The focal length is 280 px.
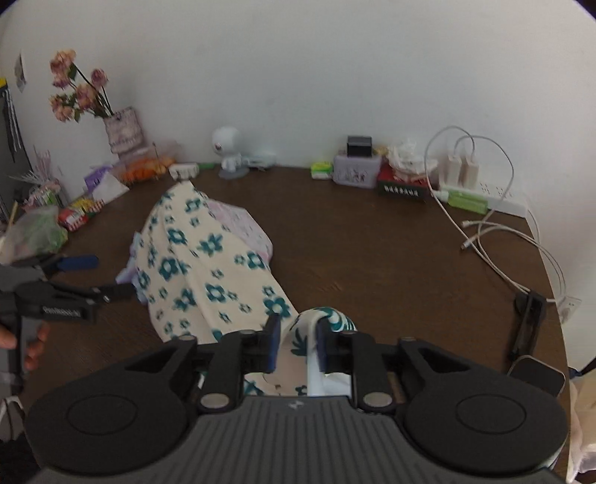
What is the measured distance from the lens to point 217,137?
610 mm

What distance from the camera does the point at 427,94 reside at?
0.45m

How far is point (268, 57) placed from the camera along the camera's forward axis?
52.0cm

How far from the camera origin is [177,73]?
2.047ft

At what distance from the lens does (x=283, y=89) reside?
1.851ft

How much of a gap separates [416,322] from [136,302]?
1.304 feet

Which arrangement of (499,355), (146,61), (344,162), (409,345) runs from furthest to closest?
(146,61) > (344,162) > (499,355) > (409,345)

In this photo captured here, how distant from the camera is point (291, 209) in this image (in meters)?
0.53

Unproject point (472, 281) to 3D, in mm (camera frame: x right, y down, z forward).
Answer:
(252, 39, 350)

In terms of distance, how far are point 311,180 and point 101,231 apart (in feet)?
1.75

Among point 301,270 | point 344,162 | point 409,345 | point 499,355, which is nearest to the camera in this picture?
point 409,345

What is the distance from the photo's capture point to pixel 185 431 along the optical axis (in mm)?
44

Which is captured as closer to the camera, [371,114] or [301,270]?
[301,270]

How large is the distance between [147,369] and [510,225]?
23.83 inches

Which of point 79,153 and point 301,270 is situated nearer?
point 301,270

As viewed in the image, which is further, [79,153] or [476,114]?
[79,153]

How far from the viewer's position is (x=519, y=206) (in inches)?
17.38

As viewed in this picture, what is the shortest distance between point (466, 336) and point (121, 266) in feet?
1.86

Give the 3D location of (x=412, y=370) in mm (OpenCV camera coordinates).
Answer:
(32, 33, 70)

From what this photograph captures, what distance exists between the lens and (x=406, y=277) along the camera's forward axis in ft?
1.22

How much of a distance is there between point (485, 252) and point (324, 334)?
42.1 cm

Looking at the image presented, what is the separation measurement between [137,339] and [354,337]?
33.9 cm

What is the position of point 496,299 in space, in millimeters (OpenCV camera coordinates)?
(279, 64, 318)
